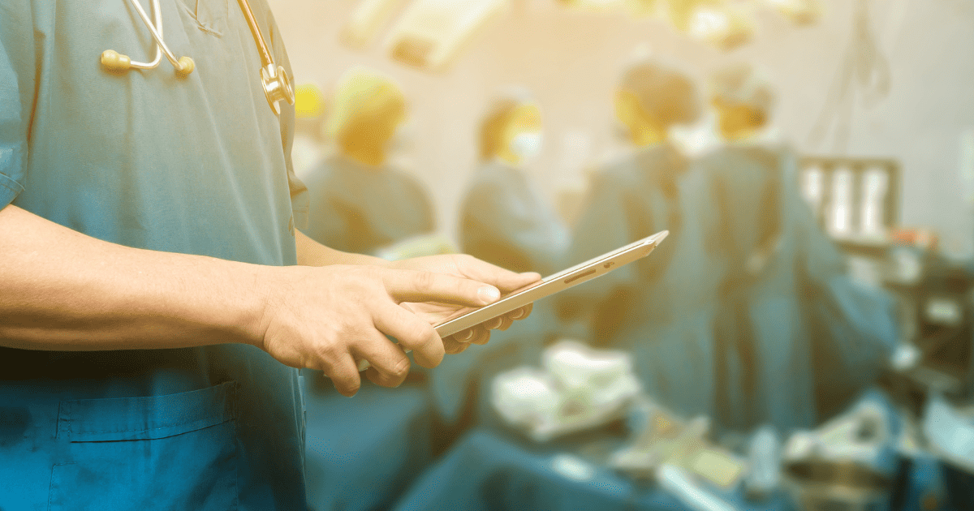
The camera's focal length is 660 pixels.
The white tablet at x=545, y=286 sits 51.8cm from the camera.
The point at x=244, y=374 sits 57.5cm from the camera.
The point at x=114, y=287 sits 45.7cm from the camera.
The point at x=290, y=291 sits 48.8cm from the camera.
The point at x=157, y=288 sits 46.4cm from the camera.
The estimated distance from the white tablet at x=545, y=286 to the point at x=157, y=288 is 28.2cm.
